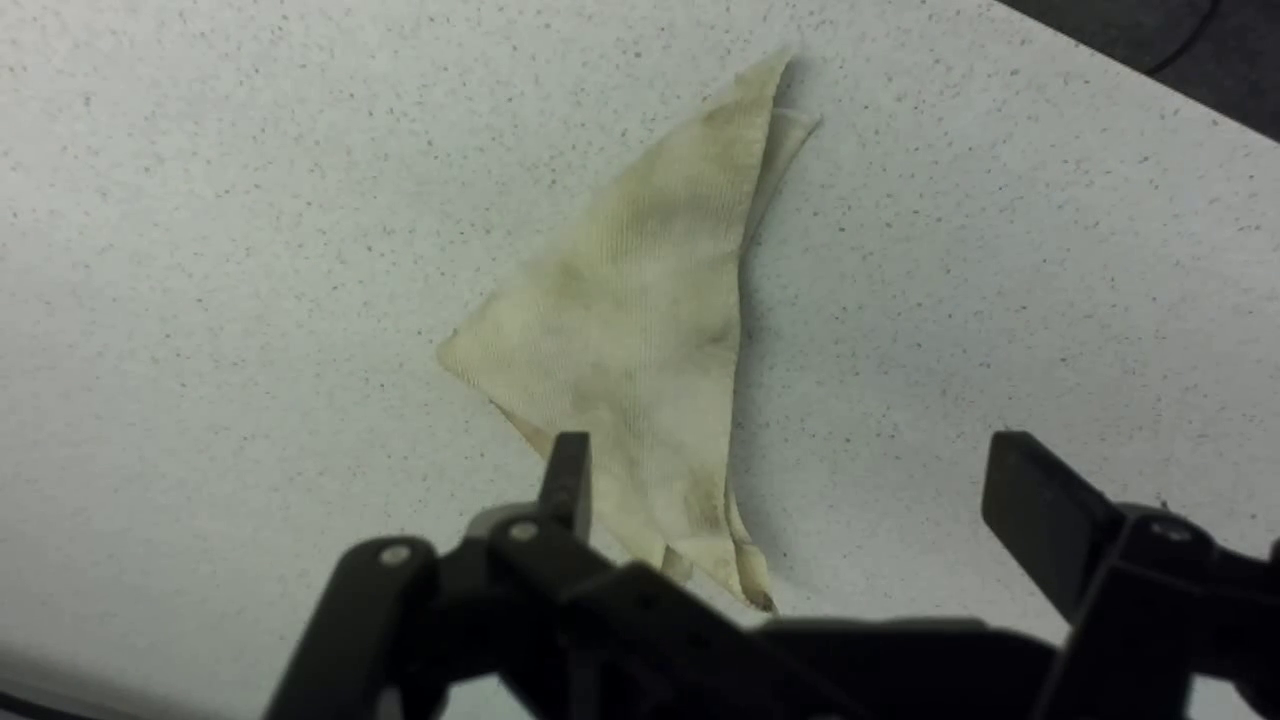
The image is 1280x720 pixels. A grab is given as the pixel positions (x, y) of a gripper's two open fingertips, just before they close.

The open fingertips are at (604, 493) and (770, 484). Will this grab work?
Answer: Yes

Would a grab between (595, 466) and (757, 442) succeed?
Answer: Yes

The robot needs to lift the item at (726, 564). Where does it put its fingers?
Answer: [[605, 470], [751, 456]]

